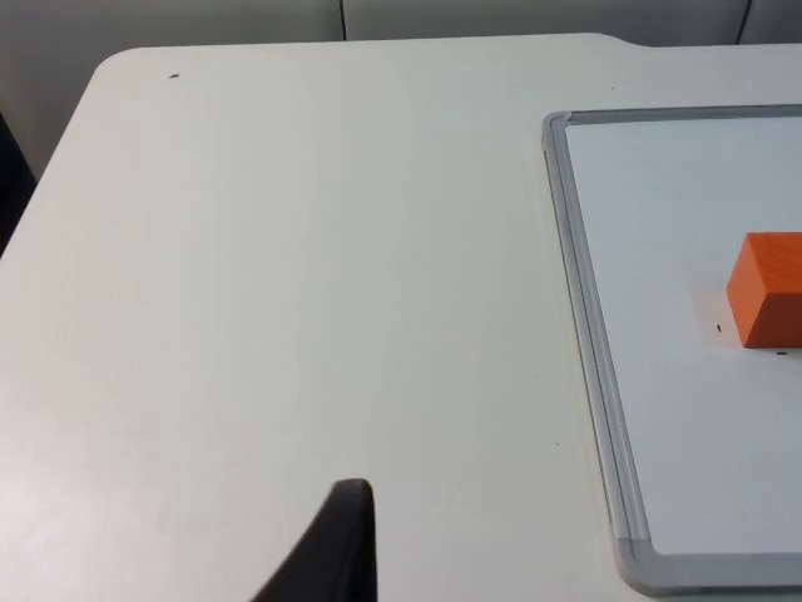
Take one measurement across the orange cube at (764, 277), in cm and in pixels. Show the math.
Actual size ~ 7.0 cm
Endpoints: (764, 232), (764, 348)
Size in pixels = 348 - 232 = 116 px
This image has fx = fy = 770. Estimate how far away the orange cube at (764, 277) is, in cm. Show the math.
Distance from the camera = focal length * actual size / size in pixels = 770 * 7.0 / 116 = 46.5 cm
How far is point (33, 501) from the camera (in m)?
0.424
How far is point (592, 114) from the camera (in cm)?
63.7
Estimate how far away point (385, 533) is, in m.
0.407
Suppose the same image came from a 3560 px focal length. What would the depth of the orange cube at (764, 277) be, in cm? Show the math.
Distance from the camera = focal length * actual size / size in pixels = 3560 * 7.0 / 116 = 214.8 cm
